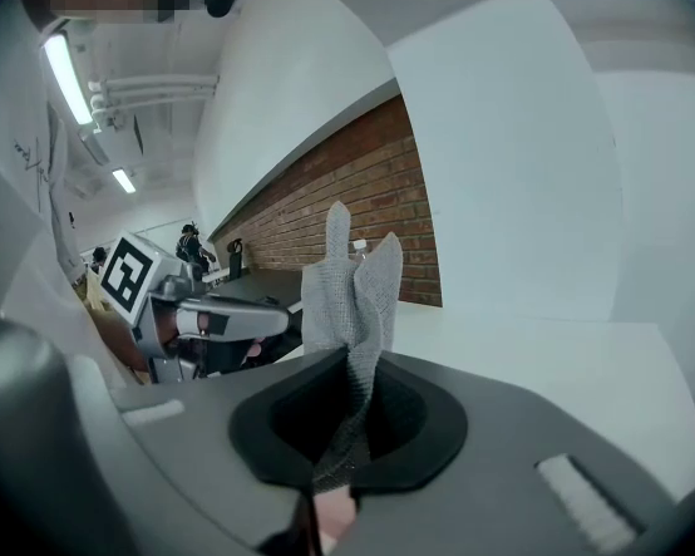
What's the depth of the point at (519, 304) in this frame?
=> 33.7 cm
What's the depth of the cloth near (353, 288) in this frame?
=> 11.6 cm
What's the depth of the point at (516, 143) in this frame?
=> 22.4 cm
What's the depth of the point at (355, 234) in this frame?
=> 86.1 cm
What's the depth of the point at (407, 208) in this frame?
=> 64.0 cm
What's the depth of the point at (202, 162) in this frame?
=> 204.2 cm
